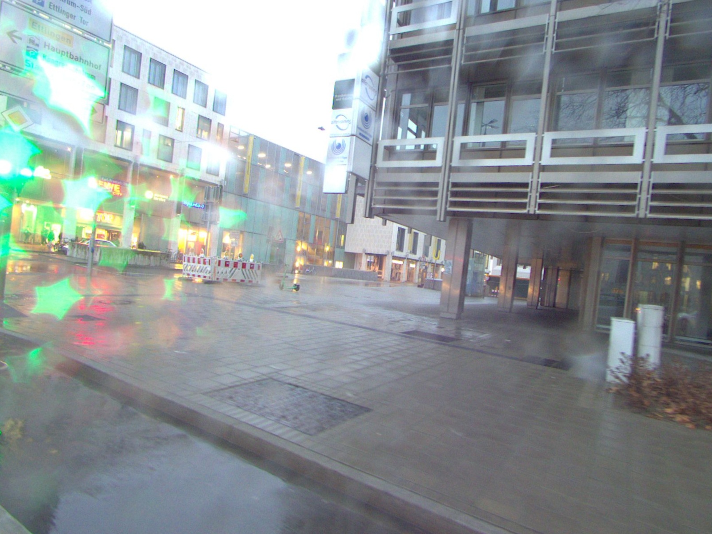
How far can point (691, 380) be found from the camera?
240 inches

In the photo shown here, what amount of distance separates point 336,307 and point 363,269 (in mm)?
63786

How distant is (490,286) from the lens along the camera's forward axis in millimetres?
57272

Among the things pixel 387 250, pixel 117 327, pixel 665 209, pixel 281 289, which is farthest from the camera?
pixel 387 250

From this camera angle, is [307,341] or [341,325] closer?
[307,341]

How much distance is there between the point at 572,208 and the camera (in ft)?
38.1

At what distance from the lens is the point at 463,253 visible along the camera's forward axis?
44.7 feet

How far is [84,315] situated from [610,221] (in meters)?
12.2

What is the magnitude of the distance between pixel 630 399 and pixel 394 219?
10962mm

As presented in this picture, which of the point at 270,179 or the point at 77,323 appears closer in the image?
the point at 77,323

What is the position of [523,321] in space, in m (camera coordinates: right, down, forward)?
(6.03, 1.87, 15.36)

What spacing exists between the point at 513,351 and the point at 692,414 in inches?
153

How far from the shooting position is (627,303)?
13.5 metres

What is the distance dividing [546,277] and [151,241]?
42365 mm

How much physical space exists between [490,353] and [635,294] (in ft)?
26.6

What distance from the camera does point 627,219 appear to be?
10.9 metres

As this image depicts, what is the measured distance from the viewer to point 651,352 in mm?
6657

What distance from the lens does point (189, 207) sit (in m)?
55.3

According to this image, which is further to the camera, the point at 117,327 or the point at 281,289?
the point at 281,289

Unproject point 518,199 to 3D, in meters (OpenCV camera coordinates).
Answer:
(4.36, -1.75, 11.55)

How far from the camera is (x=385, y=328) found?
418 inches

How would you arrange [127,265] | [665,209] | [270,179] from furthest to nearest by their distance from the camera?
1. [270,179]
2. [127,265]
3. [665,209]

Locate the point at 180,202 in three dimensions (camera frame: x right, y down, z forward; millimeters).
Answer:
(-19295, -6869, 50121)
